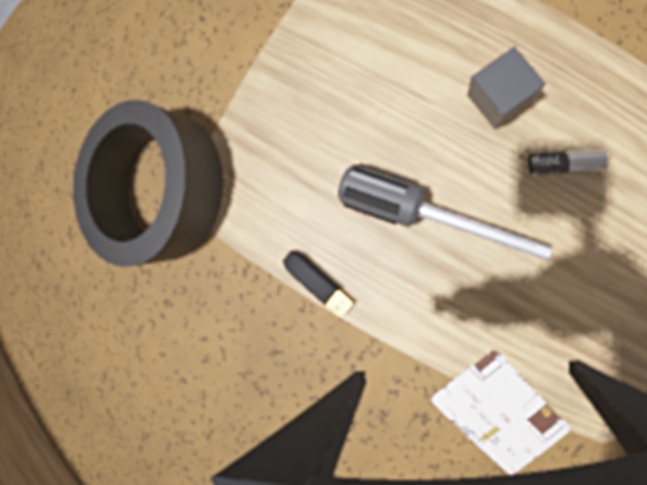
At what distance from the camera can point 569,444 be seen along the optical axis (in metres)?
0.229

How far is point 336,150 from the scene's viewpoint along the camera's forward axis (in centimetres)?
26.0

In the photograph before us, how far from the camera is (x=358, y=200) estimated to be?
231 mm

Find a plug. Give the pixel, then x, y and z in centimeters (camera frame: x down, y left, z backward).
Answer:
(316,282), at (2.5, 0.5, -25.8)

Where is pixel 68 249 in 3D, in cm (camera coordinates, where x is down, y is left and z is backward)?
(1.2, 23.7, -33.5)

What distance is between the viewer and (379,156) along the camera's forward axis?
0.253 metres

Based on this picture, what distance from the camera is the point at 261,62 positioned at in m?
0.272

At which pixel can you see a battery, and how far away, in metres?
(567,162), 0.208 metres

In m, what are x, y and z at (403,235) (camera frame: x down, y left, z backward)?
(-0.004, -0.049, -0.251)

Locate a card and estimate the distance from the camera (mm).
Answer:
(502, 413), 240 mm

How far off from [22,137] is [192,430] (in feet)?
1.076

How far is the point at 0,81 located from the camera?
0.371 m

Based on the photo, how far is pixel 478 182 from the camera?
23.7 cm

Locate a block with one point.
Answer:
[503, 87]

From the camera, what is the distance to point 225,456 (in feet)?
0.988

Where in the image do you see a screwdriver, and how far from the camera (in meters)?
(407, 204), 0.223 meters

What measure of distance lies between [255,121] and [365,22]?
0.328ft
